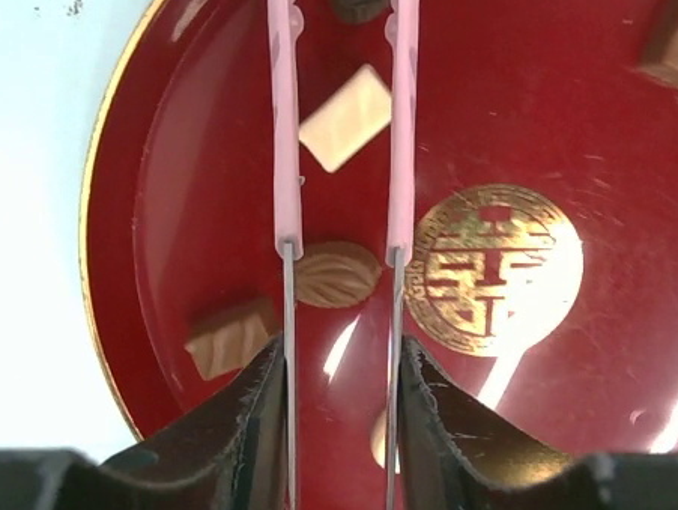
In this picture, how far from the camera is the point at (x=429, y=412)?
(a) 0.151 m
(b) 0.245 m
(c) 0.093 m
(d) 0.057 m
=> (c)
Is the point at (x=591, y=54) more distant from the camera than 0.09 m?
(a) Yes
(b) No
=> (a)
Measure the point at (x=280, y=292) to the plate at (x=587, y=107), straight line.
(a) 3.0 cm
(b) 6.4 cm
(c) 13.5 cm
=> (c)
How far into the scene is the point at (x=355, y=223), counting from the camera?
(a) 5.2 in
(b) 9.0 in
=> (b)
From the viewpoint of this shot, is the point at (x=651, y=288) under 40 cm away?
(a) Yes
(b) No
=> (a)
